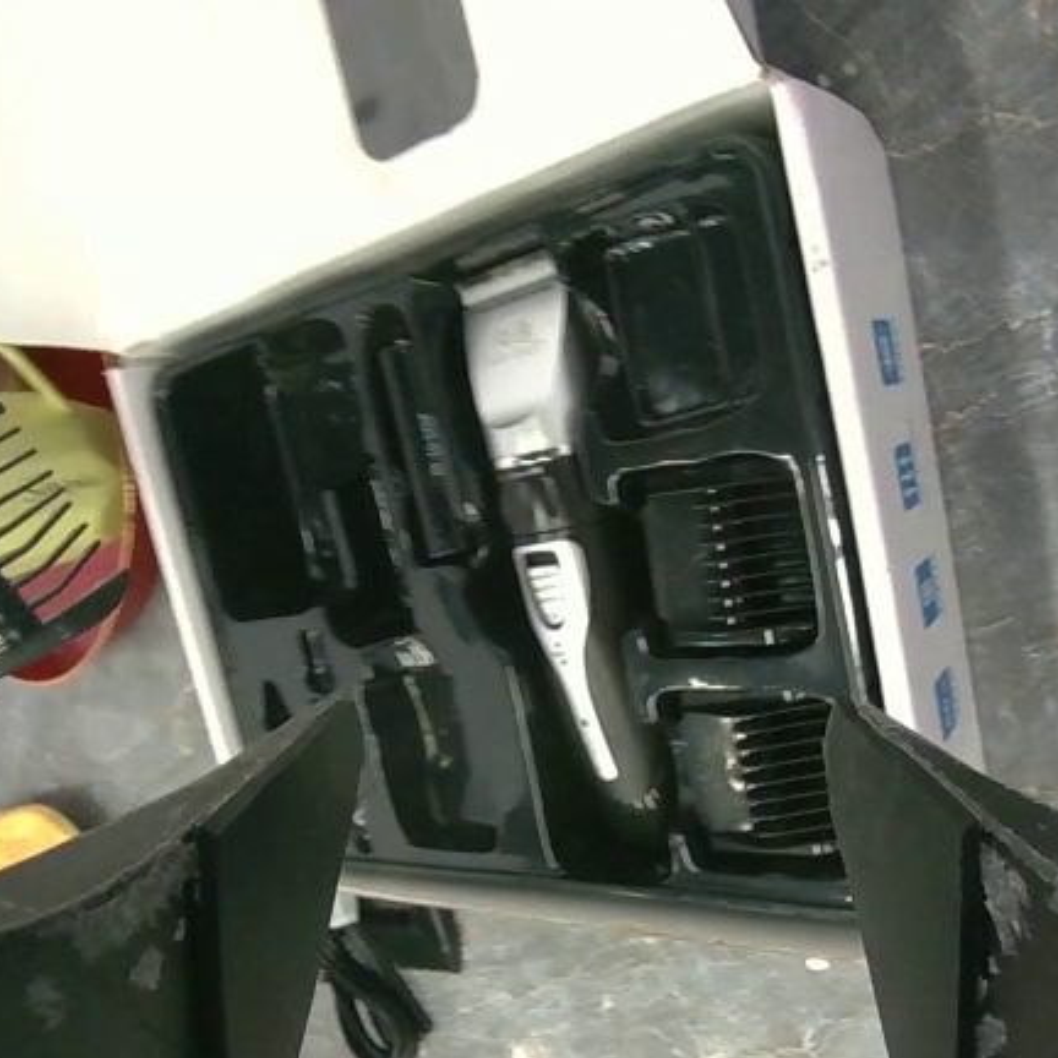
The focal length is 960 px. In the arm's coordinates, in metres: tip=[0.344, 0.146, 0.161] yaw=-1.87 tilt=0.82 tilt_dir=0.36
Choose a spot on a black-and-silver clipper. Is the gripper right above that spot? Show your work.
Black-and-silver clipper: at (530, 373)
Spot straight below the gripper: (819, 593)
Gap right in the image ≈ -0.090 m
Gap up in the image ≈ 0.051 m
Image right, in the arm's axes = (cos(yaw), sin(yaw)) = (cos(-1.87), sin(-1.87)) = (-0.295, -0.956)
Image up, in the arm's axes = (-sin(yaw), cos(yaw)) = (0.956, -0.295)
Move = gap right * image right + gap up * image up = -0.090 * (-0.295, -0.956) + 0.051 * (0.956, -0.295) = (0.075, 0.071) m
New position = tip + move = (0.344, 0.146) + (0.075, 0.071) = (0.419, 0.217) m
Distance to move = sqrt(0.075^2 + 0.071^2) = 0.103 m
Lined up (within 0.02 m)? 0.103 >= 0.02, so no
